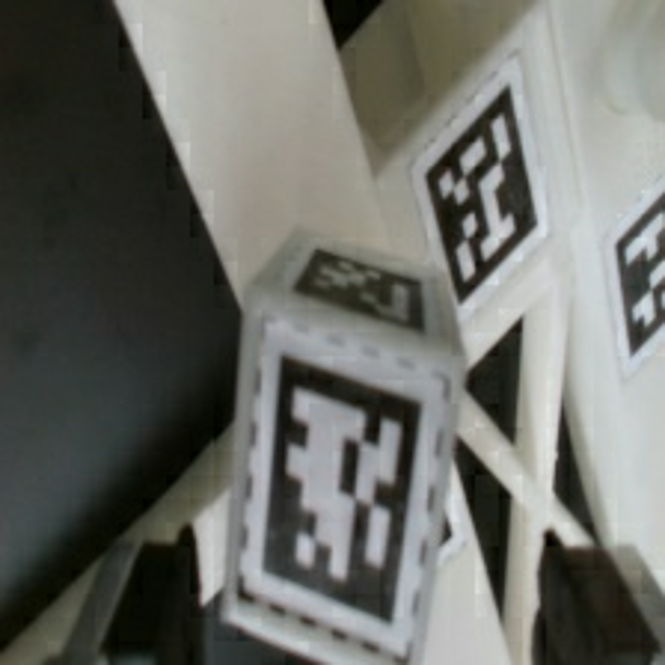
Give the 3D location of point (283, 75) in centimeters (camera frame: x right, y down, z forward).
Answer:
(-1.0, -2.6, 8.5)

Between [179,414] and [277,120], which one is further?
[179,414]

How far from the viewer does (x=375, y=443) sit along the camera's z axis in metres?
0.064

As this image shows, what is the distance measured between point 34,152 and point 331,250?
0.140m

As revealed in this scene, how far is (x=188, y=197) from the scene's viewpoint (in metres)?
0.183

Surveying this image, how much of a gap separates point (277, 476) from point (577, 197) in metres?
0.078

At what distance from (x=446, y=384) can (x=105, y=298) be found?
0.163m

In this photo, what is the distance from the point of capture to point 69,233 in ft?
0.583

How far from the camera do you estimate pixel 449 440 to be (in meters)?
0.062

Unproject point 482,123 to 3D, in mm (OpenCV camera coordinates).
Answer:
(30, -24, 97)

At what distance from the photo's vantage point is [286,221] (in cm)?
9.1

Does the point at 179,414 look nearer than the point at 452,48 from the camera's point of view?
No

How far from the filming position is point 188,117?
0.083 metres

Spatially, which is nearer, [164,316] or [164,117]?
[164,117]

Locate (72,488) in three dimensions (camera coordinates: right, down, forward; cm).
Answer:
(-11.1, 3.8, 19.8)

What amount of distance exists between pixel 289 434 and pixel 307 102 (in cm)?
3.9

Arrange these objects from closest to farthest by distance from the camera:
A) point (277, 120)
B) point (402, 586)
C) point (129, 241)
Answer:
point (402, 586) < point (277, 120) < point (129, 241)

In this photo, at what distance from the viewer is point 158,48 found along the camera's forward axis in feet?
0.263

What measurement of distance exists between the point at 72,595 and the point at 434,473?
0.195m

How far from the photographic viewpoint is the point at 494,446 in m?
0.128

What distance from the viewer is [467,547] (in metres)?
0.119

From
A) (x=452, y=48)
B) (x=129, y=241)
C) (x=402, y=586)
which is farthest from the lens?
(x=129, y=241)

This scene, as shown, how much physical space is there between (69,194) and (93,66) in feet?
0.093
